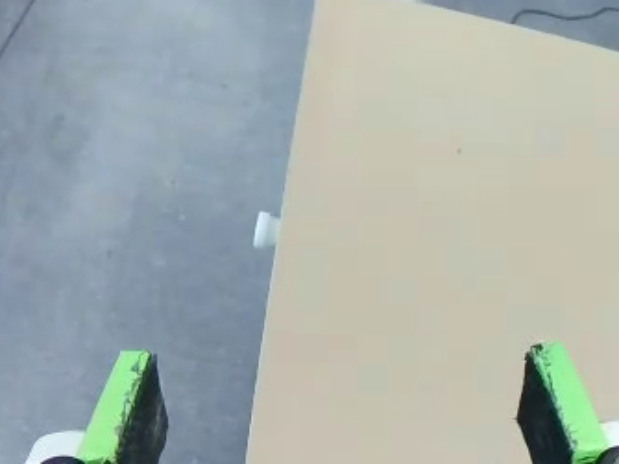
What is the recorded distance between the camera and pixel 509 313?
1.529ft

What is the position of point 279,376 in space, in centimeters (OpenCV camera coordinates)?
(-2.0, 9.4, 43.2)

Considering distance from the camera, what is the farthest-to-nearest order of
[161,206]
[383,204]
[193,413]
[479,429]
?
[161,206], [193,413], [383,204], [479,429]

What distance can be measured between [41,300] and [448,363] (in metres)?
1.130

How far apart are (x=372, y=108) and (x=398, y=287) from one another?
0.145m

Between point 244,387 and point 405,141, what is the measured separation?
3.097 feet

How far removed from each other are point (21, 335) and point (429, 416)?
3.715ft

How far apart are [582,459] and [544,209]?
428 millimetres

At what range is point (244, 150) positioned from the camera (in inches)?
60.10

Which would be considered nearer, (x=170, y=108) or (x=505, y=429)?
(x=505, y=429)

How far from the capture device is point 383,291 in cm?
46.2

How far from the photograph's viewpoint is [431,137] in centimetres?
51.4

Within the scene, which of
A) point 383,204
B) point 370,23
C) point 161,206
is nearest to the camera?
point 383,204

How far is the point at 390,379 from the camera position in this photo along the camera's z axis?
17.30 inches

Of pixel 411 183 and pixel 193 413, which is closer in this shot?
pixel 411 183

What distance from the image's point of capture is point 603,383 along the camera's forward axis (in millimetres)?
453

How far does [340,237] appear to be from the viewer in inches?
18.68

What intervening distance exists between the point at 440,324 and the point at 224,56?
4.226 ft

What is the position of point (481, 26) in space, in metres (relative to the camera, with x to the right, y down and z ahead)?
(0.152, -0.182, 0.564)

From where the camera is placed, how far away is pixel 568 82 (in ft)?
1.813

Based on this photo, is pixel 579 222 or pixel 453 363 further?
pixel 579 222

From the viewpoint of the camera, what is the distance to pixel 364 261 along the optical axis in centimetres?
46.9

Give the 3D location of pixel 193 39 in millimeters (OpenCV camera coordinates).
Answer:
(-296, -475, 1614)
